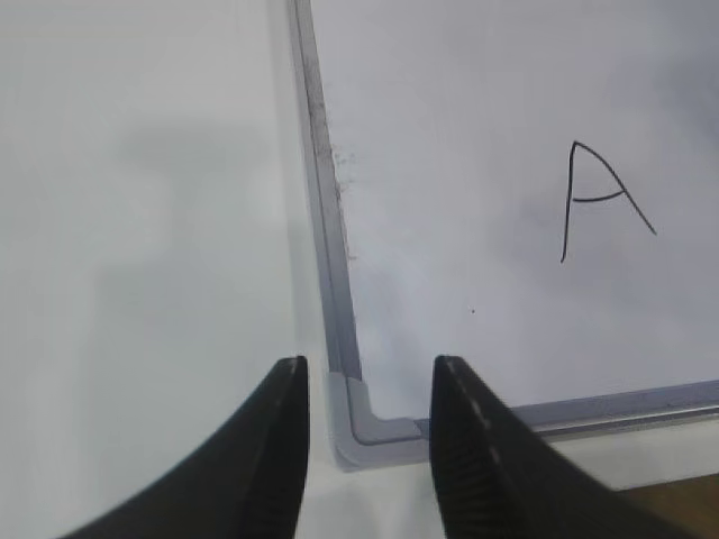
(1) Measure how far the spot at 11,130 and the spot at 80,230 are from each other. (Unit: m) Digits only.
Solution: 0.095
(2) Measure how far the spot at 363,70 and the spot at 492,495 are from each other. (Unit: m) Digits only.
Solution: 0.350
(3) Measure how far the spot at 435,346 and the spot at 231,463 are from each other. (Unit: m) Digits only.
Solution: 0.232
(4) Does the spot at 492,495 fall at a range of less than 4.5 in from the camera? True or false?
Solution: true
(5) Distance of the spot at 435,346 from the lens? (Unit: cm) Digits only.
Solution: 30.0
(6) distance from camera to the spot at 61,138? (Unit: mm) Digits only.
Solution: 363
